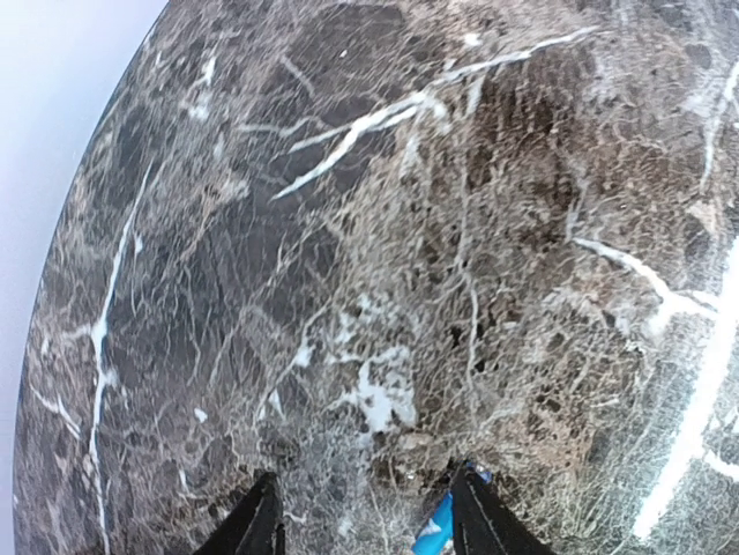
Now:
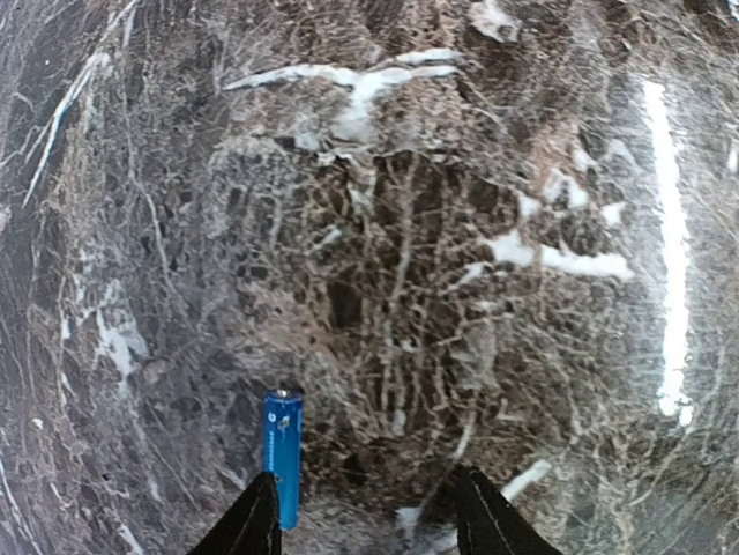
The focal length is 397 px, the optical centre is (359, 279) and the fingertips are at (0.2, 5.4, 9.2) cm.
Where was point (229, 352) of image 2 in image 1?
[500, 451]
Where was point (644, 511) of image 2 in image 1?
out of view
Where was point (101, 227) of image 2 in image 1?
[401, 288]
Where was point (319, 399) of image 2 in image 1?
[550, 502]
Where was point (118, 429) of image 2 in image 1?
[332, 468]
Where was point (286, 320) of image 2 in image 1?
[557, 445]
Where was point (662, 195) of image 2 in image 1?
out of view
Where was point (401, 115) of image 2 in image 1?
[681, 337]
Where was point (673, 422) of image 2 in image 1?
out of view
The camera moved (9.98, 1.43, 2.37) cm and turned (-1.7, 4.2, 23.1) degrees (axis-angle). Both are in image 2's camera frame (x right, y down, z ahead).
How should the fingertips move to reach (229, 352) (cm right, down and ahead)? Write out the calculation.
In image 1: (500, 451)
Lens distortion: too large to triangulate
Depth by eye ≈ 11.1 cm
Right of the camera ≈ -3.8 cm
Down from the camera ≈ 2.1 cm
Offset = (right, down, depth) − fingertips = (-3.8, 2.1, 11.1) − (0.2, 5.4, 9.2) = (-4.0, -3.3, 1.9) cm
Between the fingers? no
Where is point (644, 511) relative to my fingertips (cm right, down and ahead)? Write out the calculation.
In image 1: out of view, so can't triangulate
Depth by eye ≈ 8.2 cm
Right of the camera ≈ 8.4 cm
Down from the camera ≈ 6.9 cm
Offset = (right, down, depth) − fingertips = (8.4, 6.9, 8.2) − (0.2, 5.4, 9.2) = (8.2, 1.5, -1.0) cm
Between the fingers? no
